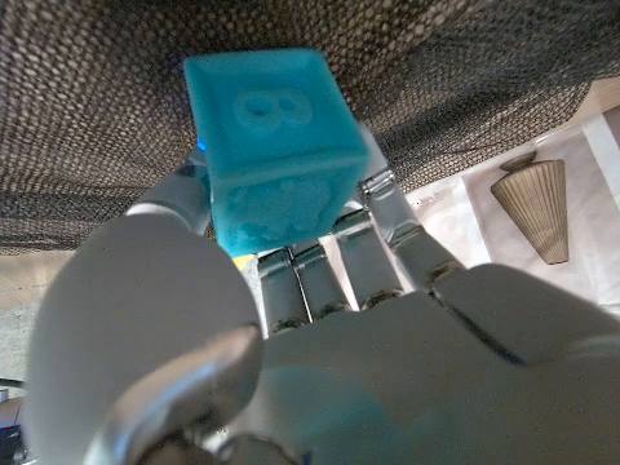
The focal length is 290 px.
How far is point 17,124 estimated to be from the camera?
11.0cm

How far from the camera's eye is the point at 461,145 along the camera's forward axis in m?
0.255

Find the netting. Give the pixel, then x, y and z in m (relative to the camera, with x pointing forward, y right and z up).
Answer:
(35, 118), at (0.110, -0.118, 0.045)

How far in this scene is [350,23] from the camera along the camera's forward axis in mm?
119

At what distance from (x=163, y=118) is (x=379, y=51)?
0.106 metres

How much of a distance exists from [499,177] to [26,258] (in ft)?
2.003

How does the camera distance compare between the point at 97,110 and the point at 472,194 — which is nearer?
the point at 97,110

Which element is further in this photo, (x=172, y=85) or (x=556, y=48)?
(x=556, y=48)

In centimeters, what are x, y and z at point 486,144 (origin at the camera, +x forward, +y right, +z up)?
(25.5, 13.9, 6.5)

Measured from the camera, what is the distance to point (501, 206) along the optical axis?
446 mm

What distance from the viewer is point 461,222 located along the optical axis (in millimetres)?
484

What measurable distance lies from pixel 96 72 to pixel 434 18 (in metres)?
0.139

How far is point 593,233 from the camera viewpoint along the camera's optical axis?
0.386 metres

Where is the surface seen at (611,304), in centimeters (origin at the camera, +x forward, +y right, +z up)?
(38.1, 34.2, -7.7)

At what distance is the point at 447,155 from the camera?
26.7 cm

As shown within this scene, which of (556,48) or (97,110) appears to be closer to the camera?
(97,110)

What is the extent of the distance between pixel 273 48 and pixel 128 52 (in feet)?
0.179

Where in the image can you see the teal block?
(273, 129)

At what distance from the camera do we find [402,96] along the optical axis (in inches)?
7.12
